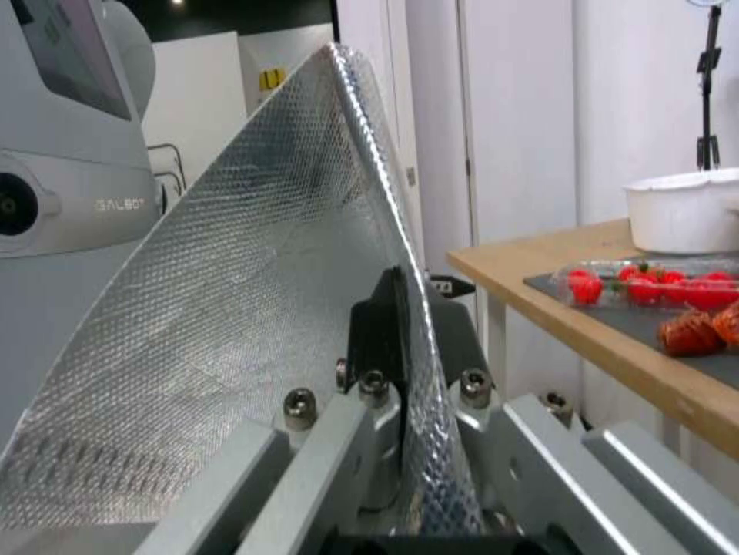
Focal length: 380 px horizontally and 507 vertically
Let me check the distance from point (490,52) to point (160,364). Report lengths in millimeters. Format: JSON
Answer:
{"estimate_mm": 1247}
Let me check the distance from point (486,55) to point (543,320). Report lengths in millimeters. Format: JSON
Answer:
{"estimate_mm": 898}
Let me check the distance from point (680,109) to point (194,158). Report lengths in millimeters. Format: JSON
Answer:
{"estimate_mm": 2738}
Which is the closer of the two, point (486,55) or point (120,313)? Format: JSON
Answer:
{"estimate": "point (120,313)"}
